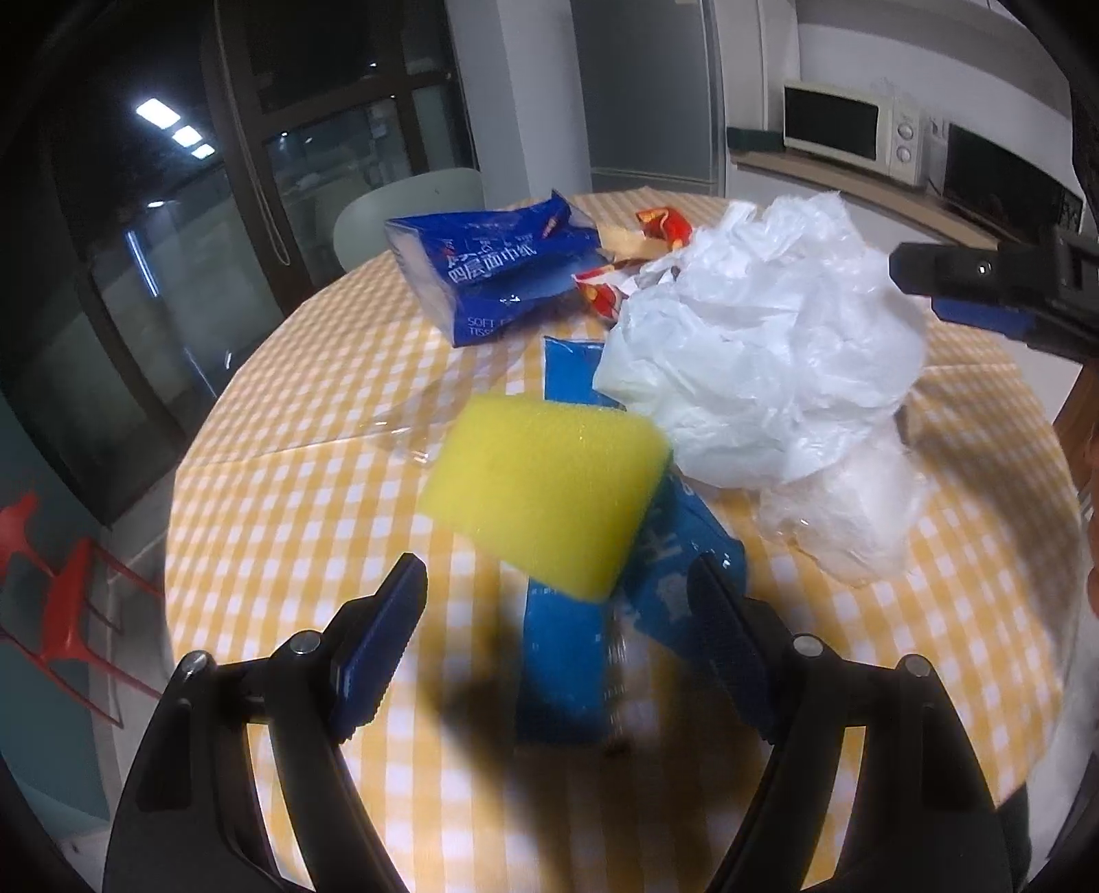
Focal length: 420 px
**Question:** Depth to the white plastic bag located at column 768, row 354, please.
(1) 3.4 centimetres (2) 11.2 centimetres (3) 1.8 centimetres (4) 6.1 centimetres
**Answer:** 2

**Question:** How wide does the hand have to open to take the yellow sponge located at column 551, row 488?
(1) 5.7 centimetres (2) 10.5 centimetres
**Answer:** 1

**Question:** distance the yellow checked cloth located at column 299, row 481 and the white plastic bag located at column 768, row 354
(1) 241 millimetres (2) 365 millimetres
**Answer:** 1

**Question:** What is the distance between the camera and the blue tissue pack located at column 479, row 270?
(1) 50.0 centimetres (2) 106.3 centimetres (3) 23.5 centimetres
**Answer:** 3

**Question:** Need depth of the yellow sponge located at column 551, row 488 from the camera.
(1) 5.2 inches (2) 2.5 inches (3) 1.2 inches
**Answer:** 1

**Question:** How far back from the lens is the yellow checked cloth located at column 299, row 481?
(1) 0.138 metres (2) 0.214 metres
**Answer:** 2

